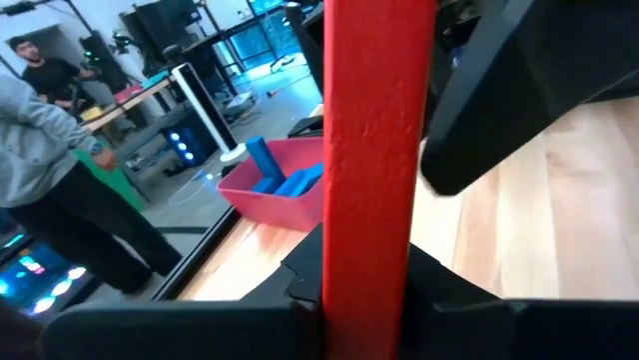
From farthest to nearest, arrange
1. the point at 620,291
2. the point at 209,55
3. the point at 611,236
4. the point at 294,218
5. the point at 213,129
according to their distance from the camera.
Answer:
the point at 209,55 > the point at 213,129 > the point at 294,218 > the point at 611,236 > the point at 620,291

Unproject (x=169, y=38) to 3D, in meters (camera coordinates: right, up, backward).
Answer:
(-1.628, 1.534, -3.405)

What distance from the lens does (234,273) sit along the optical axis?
15.96 inches

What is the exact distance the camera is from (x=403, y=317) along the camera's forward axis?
68 millimetres

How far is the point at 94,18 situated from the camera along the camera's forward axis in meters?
3.42

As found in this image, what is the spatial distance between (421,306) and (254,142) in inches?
17.50

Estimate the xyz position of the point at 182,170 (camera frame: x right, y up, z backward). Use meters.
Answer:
(-1.530, 0.137, -3.517)

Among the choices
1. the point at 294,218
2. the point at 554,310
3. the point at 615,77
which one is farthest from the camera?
the point at 294,218

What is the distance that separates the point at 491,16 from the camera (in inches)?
2.90

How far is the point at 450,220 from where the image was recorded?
1.089 ft

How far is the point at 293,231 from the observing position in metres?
0.43

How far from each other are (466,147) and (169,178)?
12.453ft

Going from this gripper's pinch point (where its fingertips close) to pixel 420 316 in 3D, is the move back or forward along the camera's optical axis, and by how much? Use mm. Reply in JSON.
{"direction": "back", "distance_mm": 48}

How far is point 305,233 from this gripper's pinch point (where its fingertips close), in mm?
308

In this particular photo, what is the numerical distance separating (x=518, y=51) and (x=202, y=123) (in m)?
3.60

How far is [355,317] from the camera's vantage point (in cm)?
6.3

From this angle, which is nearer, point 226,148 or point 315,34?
point 315,34

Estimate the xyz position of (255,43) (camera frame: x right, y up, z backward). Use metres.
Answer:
(-0.905, 1.873, -4.326)

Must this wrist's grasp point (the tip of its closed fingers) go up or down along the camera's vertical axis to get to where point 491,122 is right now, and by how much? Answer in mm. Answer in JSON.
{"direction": "up", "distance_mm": 32}

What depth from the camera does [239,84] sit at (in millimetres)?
4407

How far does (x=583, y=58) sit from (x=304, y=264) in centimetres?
8.2

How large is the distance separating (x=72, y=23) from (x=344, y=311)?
4554mm

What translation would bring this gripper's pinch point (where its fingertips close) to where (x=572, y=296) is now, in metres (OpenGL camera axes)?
(0.169, -0.062, -0.120)

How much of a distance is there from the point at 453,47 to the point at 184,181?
3.41m

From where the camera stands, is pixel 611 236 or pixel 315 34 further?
pixel 611 236

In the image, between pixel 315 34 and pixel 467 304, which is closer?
pixel 467 304

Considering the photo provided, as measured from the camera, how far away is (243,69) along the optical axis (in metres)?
4.37
